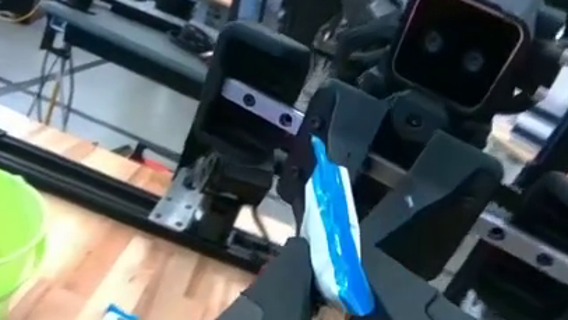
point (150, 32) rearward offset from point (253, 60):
80 centimeters.
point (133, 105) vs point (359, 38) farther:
Point (133, 105).
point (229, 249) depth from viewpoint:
62 centimeters.
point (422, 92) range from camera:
20 centimeters.
